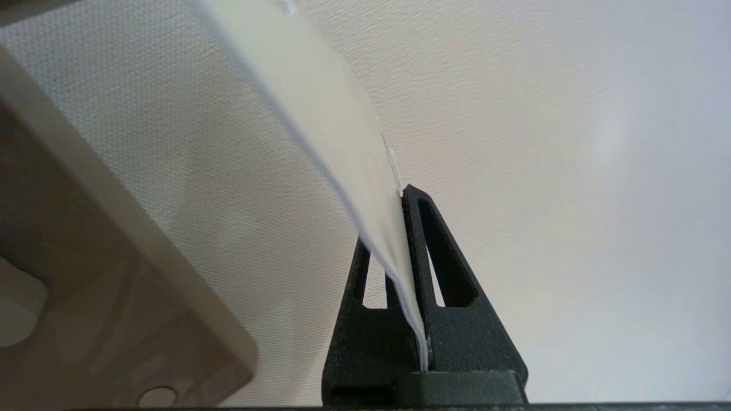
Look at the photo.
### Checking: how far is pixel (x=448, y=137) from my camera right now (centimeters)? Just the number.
22.2

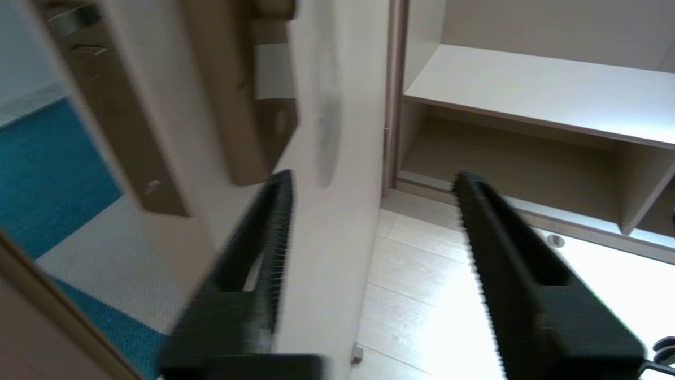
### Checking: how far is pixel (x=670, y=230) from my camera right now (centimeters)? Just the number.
115.9

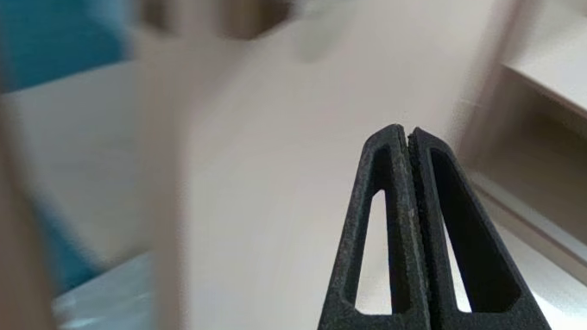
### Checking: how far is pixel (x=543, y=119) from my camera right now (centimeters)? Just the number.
161.3

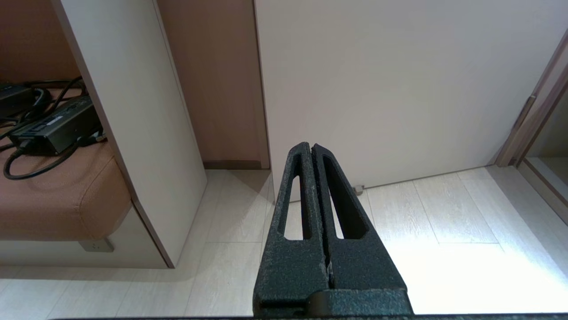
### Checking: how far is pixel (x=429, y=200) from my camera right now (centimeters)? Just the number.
103.0

